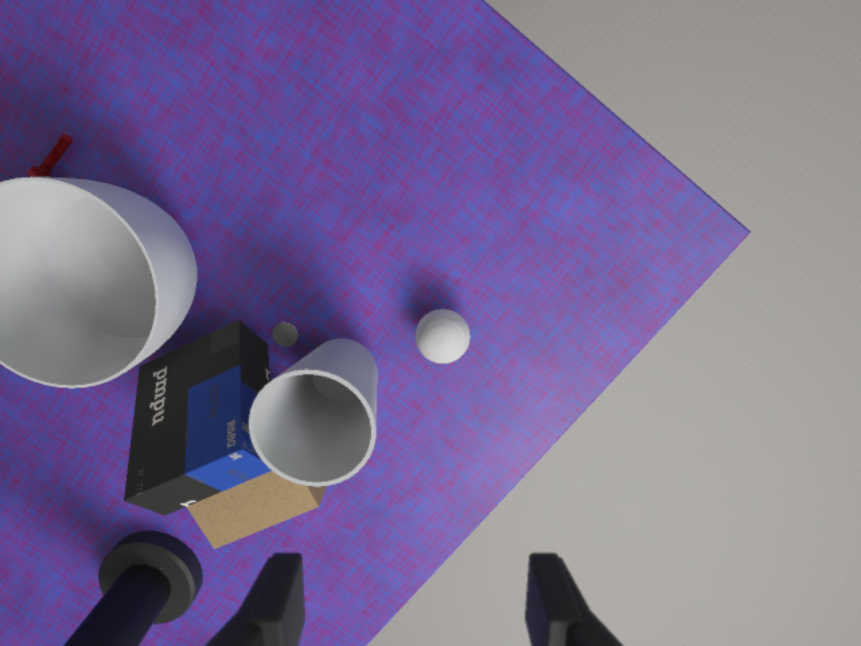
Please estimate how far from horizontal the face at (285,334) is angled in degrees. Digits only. 0
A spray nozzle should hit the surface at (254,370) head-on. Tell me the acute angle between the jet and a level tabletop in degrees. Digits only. 0
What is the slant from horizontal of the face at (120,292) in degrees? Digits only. 0
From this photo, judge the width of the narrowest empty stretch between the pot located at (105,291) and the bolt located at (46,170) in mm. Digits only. 18
